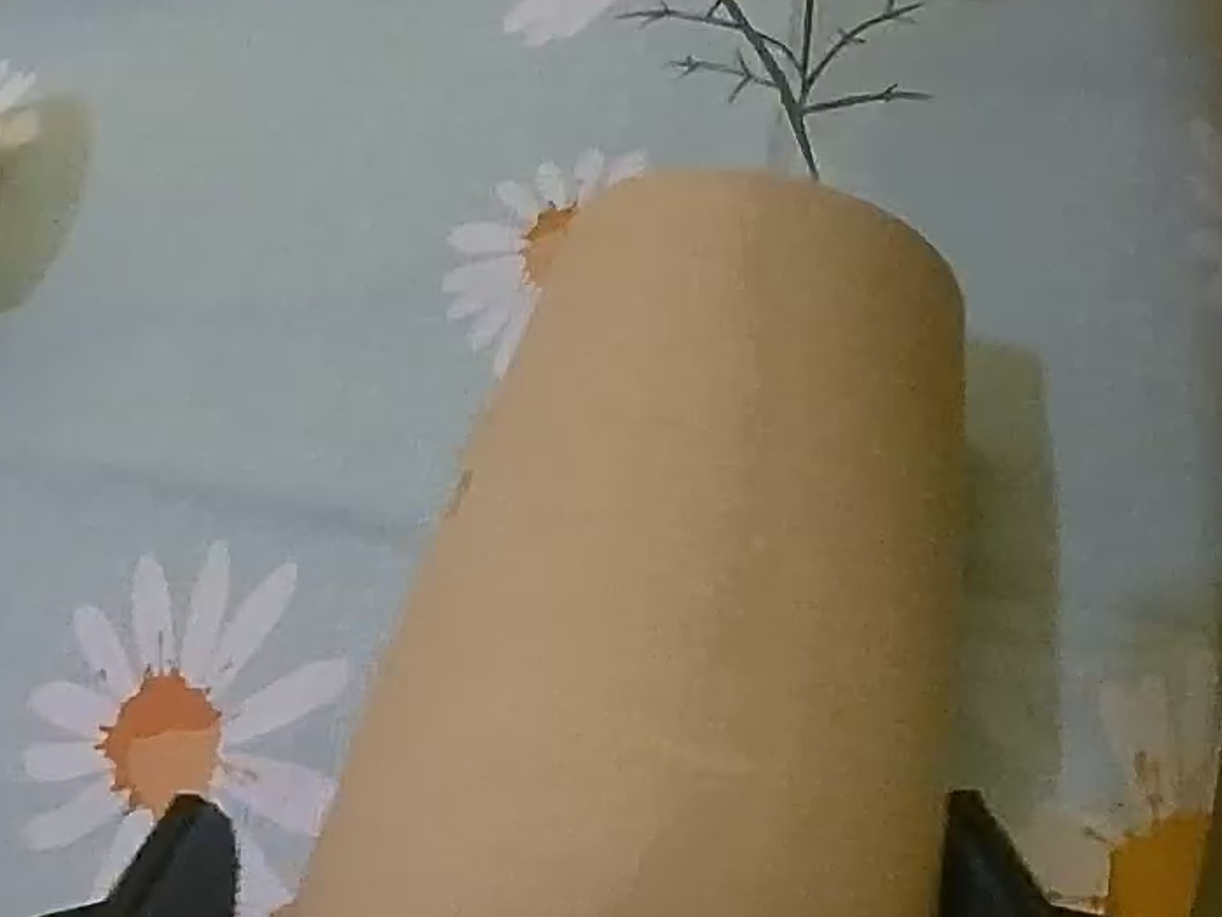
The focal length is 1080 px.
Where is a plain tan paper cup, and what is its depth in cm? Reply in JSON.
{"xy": [683, 620], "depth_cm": 8.8}
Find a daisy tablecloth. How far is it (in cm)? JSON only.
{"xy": [264, 273], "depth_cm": 18.0}
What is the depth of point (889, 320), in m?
0.104
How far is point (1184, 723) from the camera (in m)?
0.128
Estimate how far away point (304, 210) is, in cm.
18.1
